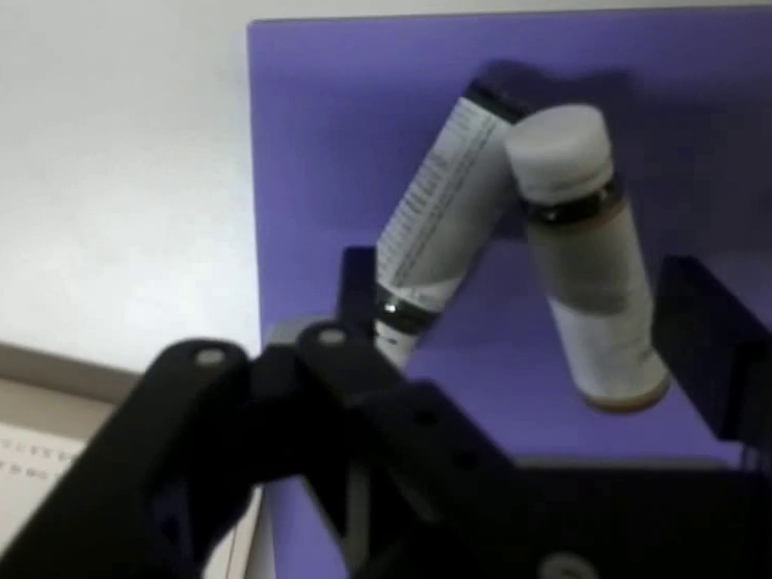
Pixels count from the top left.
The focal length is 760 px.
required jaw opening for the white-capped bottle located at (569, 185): 0.023 m
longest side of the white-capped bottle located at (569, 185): 0.076 m
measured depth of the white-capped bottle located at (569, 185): 0.167 m
